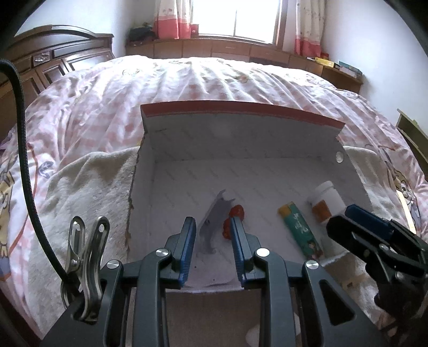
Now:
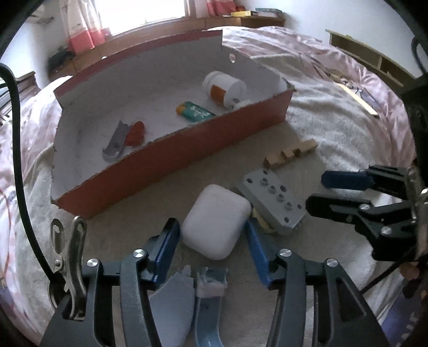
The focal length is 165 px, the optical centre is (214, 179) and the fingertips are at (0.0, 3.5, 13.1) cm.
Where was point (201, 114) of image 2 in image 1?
[301, 228]
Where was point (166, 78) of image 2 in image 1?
[272, 149]
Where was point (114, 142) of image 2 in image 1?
[207, 219]
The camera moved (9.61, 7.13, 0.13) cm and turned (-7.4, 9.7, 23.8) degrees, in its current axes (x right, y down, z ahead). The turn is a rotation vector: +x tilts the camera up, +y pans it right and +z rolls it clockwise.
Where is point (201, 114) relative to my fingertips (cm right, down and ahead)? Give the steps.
Match in image 1: (301, 228)
Lens distortion: too large to triangulate
Depth ~ 18.2 cm
Right of the camera ~ -1.5 cm
Down from the camera ~ -7.6 cm
Offset = (right, down, depth) - fingertips = (-1.5, -7.6, 18.2) - (0.0, 3.5, 13.1) = (-1.5, -11.1, 5.1) cm
Between the fingers? no
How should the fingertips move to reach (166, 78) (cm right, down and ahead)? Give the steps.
Match in image 1: (272, 149)
Lens distortion: too large to triangulate
Depth ~ 22.5 cm
Right of the camera ~ -7.8 cm
Down from the camera ~ -16.6 cm
Offset = (right, down, depth) - fingertips = (-7.8, -16.6, 22.5) - (0.0, 3.5, 13.1) = (-7.8, -20.1, 9.4) cm
Between the fingers? no
